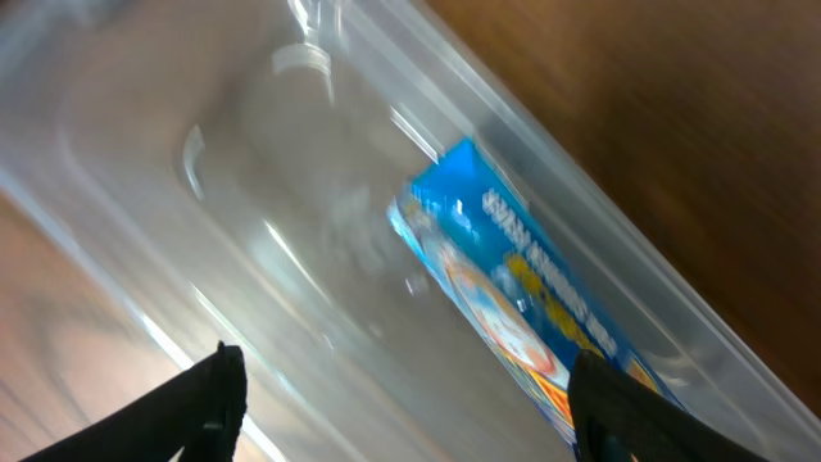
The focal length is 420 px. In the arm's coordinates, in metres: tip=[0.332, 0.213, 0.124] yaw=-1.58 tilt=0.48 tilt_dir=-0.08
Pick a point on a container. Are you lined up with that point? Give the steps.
Container: pixel (223, 126)
Spot straight below the gripper: (398, 305)
Error right in the picture: about -0.098 m
Error up in the picture: about 0.098 m
Picture right, in the arm's axes = (cos(yaw), sin(yaw)) = (cos(-1.58), sin(-1.58)) = (-0.009, -1.000)
Picture up, in the arm's axes = (-sin(yaw), cos(yaw)) = (1.000, -0.009)
Move = error right * picture right + error up * picture up = -0.098 * (-0.009, -1.000) + 0.098 * (1.000, -0.009) = (0.099, 0.097) m
New position = tip + move = (0.332, 0.213) + (0.099, 0.097) = (0.431, 0.310) m
Distance to move = sqrt(0.099^2 + 0.097^2) = 0.139 m
Lined up (within 0.02 m)? 0.139 >= 0.02, so no
